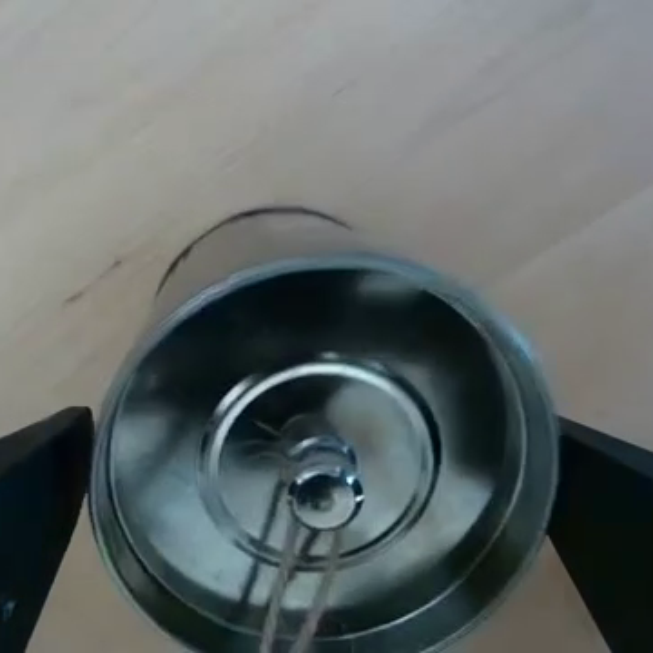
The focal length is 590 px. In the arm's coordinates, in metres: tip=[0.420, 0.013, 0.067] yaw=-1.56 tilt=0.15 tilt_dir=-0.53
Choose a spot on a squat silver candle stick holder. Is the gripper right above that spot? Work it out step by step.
Squat silver candle stick holder: pixel (209, 380)
Going straight down, the gripper lands at: (304, 434)
Offset right in the picture ≈ -0.018 m
Offset up in the picture ≈ 0.016 m
Picture right, in the arm's axes = (cos(yaw), sin(yaw)) = (cos(-1.56), sin(-1.56)) = (0.011, -1.000)
Picture up, in the arm's axes = (-sin(yaw), cos(yaw)) = (1.000, 0.011)
Move = offset right · picture right + offset up · picture up = -0.018 · (0.011, -1.000) + 0.016 · (1.000, 0.011) = (0.016, 0.018) m
Goal = tip + move = (0.420, 0.013) + (0.016, 0.018) = (0.436, 0.031) m
Length of the move = √(0.016² + 0.018²) = 0.024 m
Lined up (within 0.02 m)? 0.024 ≥ 0.02, so no
